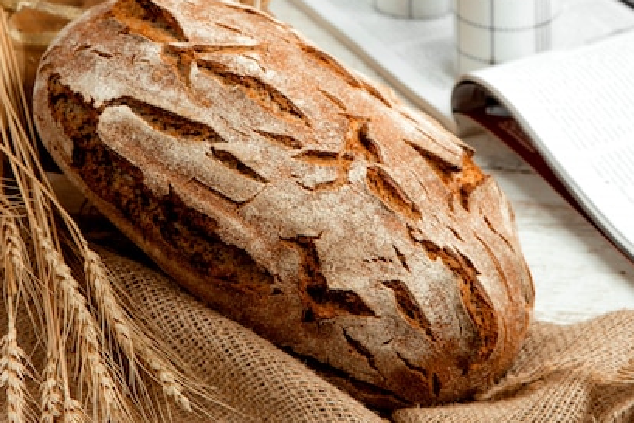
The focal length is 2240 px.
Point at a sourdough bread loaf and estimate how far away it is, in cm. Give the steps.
Position in the image: (290, 191)
Opposite edges: (62, 33), (513, 354)
Apparent size = √((513 − 62)² + (354 − 33)²) = 554 px
True size ≈ 27.2 cm
Depth = focal length × true size ÷ apparent size = 2240 × 27.2 ÷ 554 = 110.0 cm
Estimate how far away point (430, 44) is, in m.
1.43
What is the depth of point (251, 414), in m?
1.08
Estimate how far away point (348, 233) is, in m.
1.08
